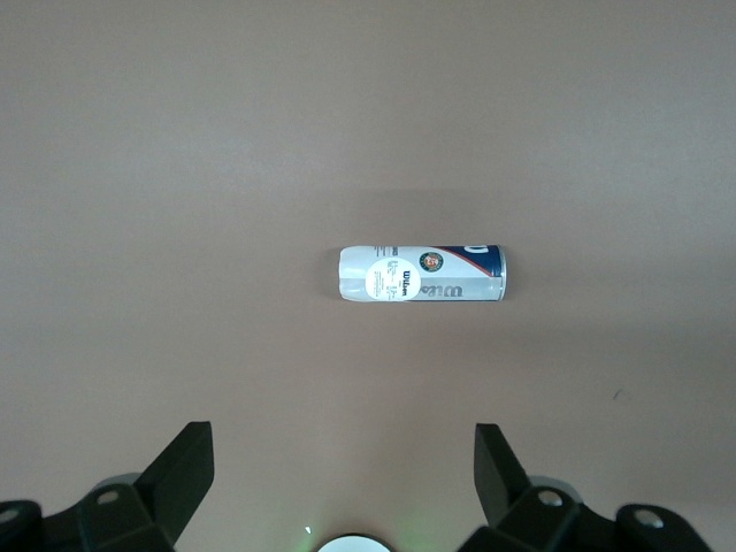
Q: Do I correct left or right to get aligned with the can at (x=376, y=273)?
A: That's right.
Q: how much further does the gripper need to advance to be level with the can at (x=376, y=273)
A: About 41.4 cm, forward only.
